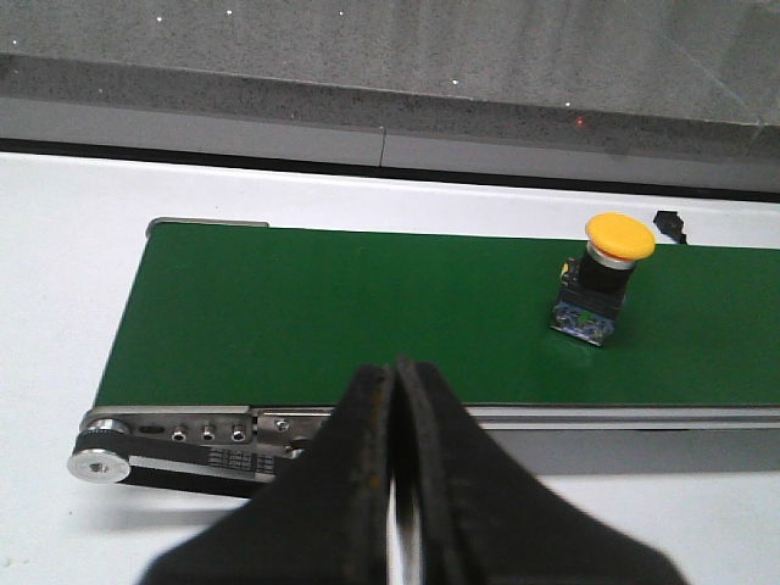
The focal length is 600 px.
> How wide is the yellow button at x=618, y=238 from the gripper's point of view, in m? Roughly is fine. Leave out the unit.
0.04
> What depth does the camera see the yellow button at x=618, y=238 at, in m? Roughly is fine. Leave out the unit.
0.34
